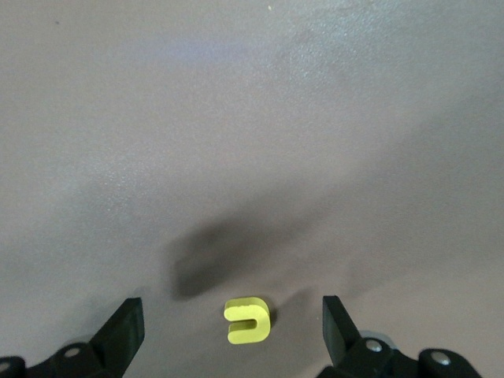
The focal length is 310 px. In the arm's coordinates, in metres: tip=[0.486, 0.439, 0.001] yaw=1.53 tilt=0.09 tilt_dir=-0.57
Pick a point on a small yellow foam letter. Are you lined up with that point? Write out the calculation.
Small yellow foam letter: pixel (247, 313)
Where the gripper would land: (233, 300)
Offset right in the picture ≈ 0.008 m
Offset up in the picture ≈ -0.006 m
Picture right, in the arm's axes = (cos(yaw), sin(yaw)) = (cos(1.53), sin(1.53)) = (0.041, 0.999)
Picture up, in the arm's axes = (-sin(yaw), cos(yaw)) = (-0.999, 0.041)
Move = offset right × picture right + offset up × picture up = 0.008 × (0.041, 0.999) + (-0.006) × (-0.999, 0.041) = (0.006, 0.008) m
New position = tip + move = (0.486, 0.439) + (0.006, 0.008) = (0.492, 0.447) m
Distance to move = √(0.006² + 0.008²) = 0.010 m
Lined up (within 0.02 m)? 0.010 < 0.02, so yes
